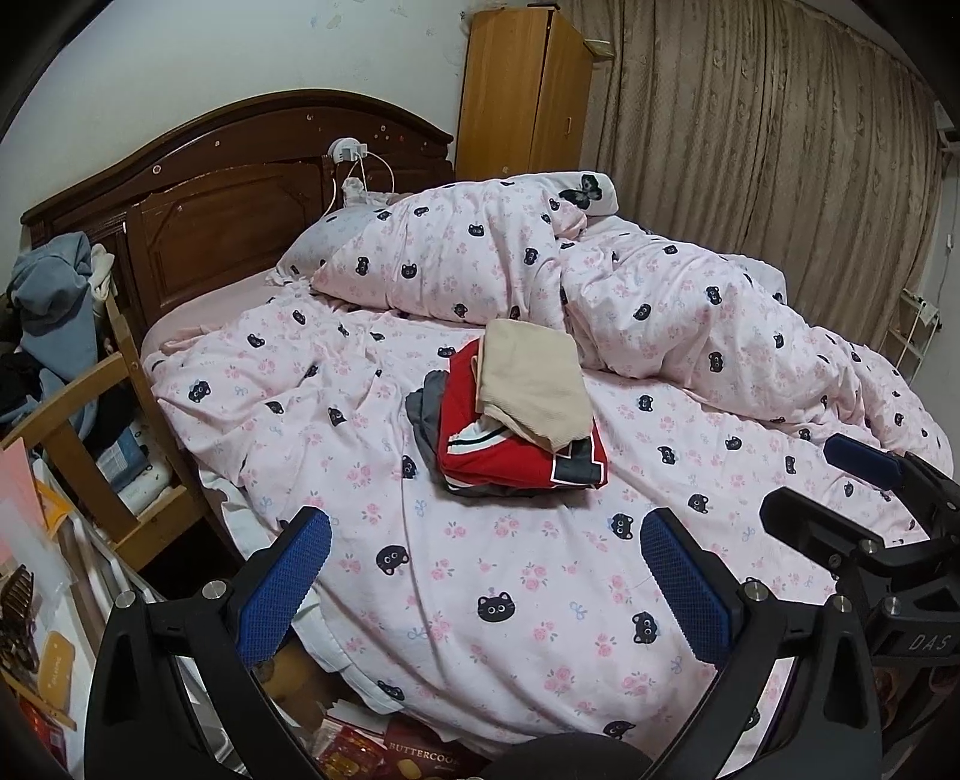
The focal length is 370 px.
What is the depth value of the red garment? [cm]
35.1 centimetres
Check whether the width of the cream cloth at [531, 388] is under 5 centimetres. (Y/N)
N
how far away is the cream cloth at [531, 388] from the camera in this shot
[cm]
38.0 centimetres
the depth at the pink duvet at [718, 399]? [cm]
51.6 centimetres
